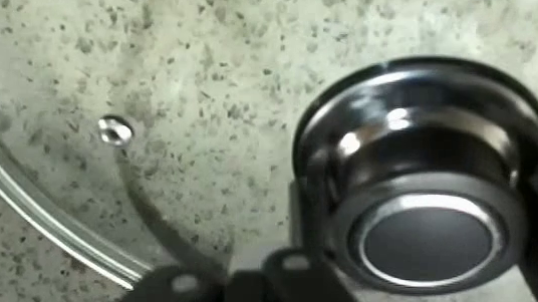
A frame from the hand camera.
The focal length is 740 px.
the knob at (422, 167) real width: 5 cm
the knob at (422, 167) distance from lens: 15 cm
